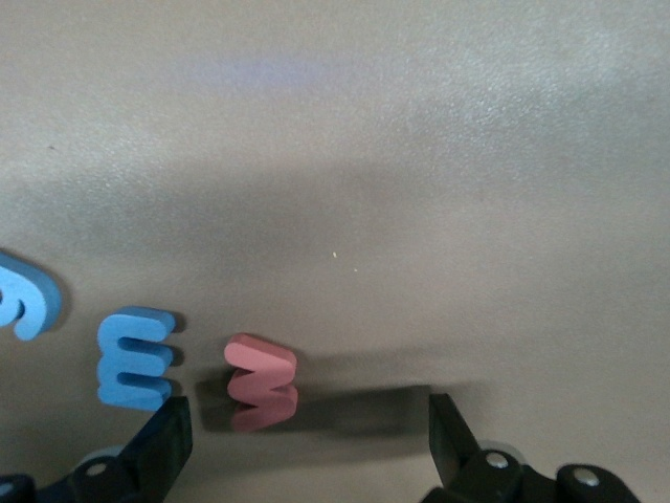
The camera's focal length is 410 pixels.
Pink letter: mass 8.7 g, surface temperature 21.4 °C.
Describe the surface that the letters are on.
The letters are on a plain, slightly shiny beige-grey surface.

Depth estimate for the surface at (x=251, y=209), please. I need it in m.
0.136 m.

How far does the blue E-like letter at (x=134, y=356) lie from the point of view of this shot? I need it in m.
0.142 m.

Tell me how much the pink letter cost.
Can't tell from the photo.

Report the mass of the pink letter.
The pink letter's mass is 8.7 g.

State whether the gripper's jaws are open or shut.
The gripper's jaws are open, with a wide gap between them.

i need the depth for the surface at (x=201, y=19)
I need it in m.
0.123 m.

